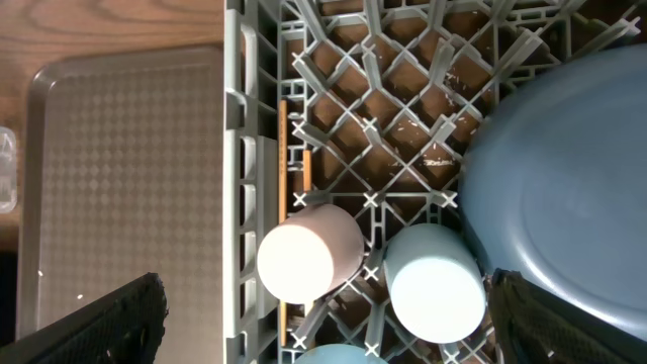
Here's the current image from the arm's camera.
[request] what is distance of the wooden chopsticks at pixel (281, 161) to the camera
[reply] ~32.1 centimeters
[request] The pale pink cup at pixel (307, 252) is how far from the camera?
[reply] ~22.4 centimeters
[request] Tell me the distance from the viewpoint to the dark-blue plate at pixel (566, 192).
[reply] ~19.4 centimeters
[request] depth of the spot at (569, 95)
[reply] ~19.5 centimeters
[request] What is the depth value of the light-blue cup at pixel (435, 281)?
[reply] ~20.5 centimeters
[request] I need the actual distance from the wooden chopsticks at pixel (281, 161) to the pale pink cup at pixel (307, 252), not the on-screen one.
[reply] ~12.2 centimeters
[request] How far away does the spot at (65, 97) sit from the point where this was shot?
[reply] ~41.6 centimeters
